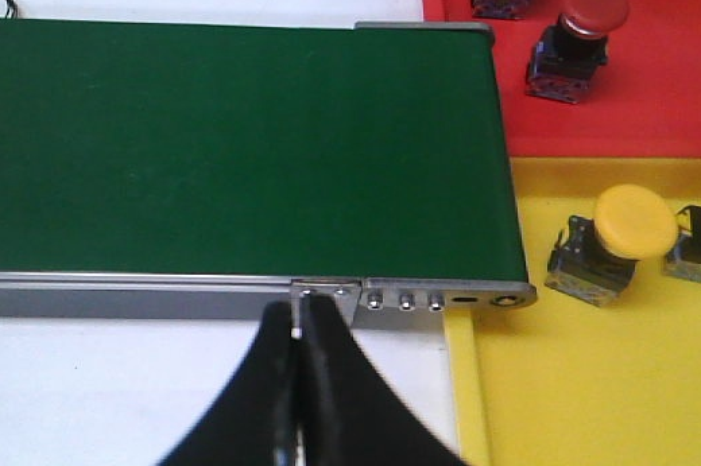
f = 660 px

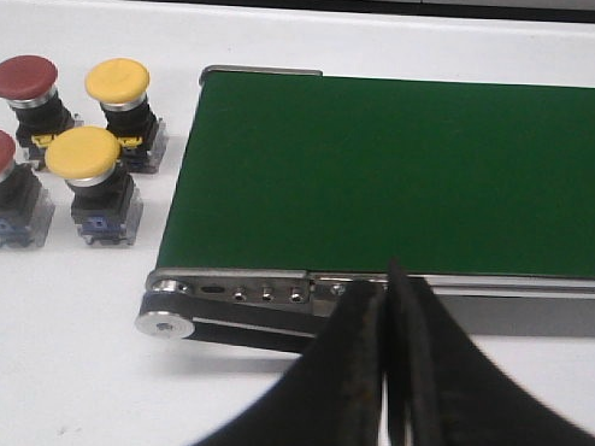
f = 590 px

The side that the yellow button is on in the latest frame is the left.
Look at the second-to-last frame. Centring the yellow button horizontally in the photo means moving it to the left.
